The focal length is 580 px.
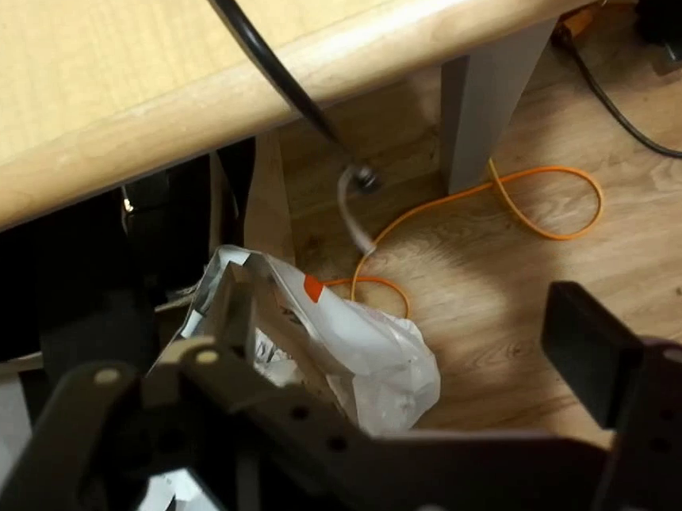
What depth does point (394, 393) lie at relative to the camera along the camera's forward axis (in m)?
0.890

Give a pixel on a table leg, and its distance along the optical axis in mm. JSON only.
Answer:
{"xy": [483, 116], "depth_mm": 528}

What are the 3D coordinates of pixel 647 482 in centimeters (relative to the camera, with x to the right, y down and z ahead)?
(4.0, 3.0, 8.0)

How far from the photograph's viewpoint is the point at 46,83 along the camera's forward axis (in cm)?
28.4

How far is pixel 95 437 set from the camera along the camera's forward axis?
0.090 m

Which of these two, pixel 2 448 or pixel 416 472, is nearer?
pixel 416 472

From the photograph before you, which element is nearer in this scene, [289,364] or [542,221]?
[289,364]

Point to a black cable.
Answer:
[261, 48]

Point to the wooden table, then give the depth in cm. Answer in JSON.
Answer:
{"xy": [63, 70], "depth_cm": 28.3}

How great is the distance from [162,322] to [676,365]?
0.615 meters

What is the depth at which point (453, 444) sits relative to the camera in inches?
3.85

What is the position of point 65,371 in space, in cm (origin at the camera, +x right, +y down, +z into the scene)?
(-29.8, 12.5, 60.8)

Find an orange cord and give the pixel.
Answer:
[554,171]

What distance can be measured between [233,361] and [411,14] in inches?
7.83

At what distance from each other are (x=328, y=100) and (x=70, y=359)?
478mm

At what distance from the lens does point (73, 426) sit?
0.302ft

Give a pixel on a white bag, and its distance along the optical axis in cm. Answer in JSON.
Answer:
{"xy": [380, 362], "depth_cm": 81.9}

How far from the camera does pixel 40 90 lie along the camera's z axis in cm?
28.4

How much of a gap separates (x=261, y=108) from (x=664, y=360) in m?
0.202

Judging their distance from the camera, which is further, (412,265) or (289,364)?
(412,265)

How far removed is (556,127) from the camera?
39.82 inches

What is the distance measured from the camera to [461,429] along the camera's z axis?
1.021 meters
